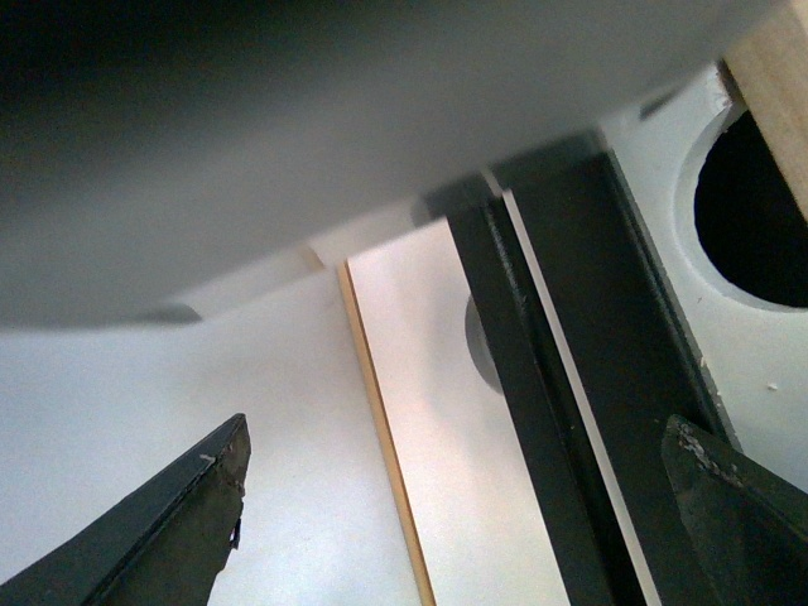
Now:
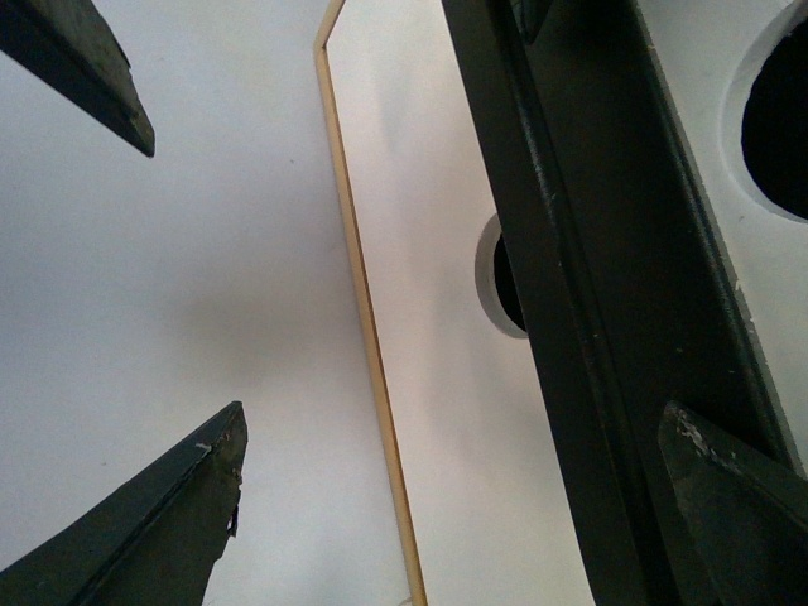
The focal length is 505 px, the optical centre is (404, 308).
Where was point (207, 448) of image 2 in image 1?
on the gripper
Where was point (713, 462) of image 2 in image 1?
on the gripper
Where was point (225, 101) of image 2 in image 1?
hidden
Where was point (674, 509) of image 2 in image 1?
on the gripper
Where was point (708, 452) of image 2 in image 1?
on the gripper
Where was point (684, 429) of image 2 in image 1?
on the gripper
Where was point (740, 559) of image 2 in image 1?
on the gripper
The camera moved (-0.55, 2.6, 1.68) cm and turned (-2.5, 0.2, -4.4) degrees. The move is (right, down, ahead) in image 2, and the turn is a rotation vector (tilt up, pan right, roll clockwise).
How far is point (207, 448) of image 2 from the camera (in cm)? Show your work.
In image 1: it moves with the camera, so can't triangulate
Estimated depth: about 8.3 cm
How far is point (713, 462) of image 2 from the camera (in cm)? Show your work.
In image 1: it moves with the camera, so can't triangulate
Estimated depth: about 8.2 cm
